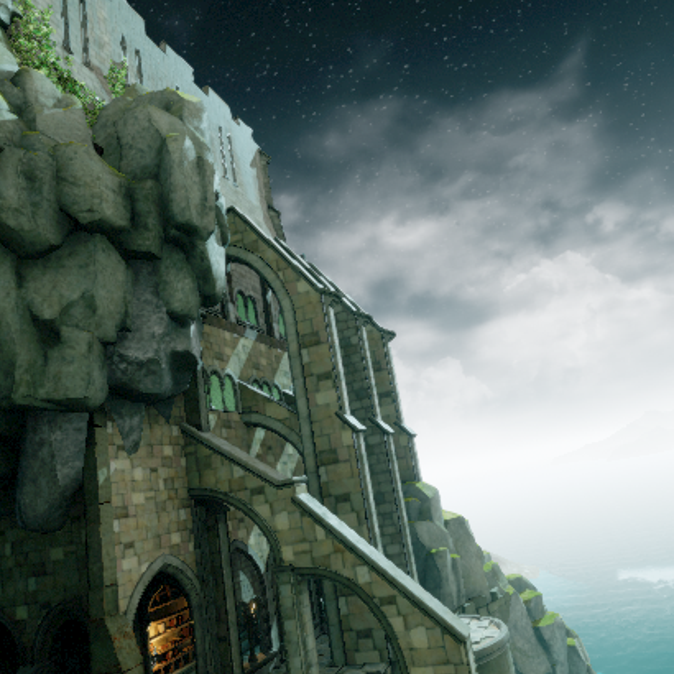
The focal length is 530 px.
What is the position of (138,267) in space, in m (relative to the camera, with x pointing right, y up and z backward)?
(-6.77, 2.35, -19.07)

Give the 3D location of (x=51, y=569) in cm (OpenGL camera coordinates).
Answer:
(-888, -735, -1693)

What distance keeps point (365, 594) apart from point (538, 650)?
18.5m

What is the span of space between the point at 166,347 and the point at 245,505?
627 centimetres

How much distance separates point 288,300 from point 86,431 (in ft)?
35.0

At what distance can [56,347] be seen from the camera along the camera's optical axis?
16617 mm

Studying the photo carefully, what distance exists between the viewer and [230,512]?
72.7 feet

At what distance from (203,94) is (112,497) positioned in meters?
24.9

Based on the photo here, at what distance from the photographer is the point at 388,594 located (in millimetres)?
16392

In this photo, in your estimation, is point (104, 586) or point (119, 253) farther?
point (119, 253)

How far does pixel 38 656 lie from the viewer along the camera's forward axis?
1648cm

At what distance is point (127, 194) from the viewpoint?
18.5m

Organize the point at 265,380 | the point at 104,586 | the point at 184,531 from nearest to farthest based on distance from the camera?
the point at 104,586
the point at 184,531
the point at 265,380

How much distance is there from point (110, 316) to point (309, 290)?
9.40m

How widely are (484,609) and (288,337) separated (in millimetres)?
18118

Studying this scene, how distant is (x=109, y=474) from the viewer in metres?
17.2

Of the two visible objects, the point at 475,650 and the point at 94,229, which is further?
the point at 475,650

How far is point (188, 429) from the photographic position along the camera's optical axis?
20.5 meters

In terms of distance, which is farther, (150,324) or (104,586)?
(150,324)

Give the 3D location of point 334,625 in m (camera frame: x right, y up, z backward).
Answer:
(-0.06, -11.88, -21.02)

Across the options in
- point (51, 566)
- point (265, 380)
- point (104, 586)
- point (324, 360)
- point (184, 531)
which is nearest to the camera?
point (104, 586)

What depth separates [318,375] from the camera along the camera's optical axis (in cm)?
2367

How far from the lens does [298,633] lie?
1721 cm
